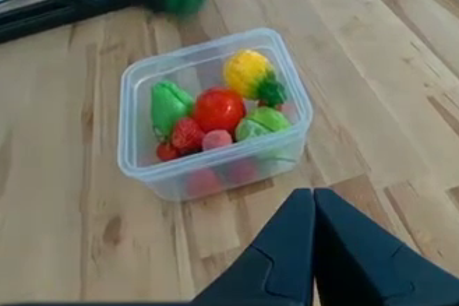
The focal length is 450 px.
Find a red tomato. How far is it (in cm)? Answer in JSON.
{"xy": [219, 112], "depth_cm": 43.1}
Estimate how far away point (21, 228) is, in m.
0.422
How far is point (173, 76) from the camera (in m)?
0.486
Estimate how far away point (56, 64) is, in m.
0.623
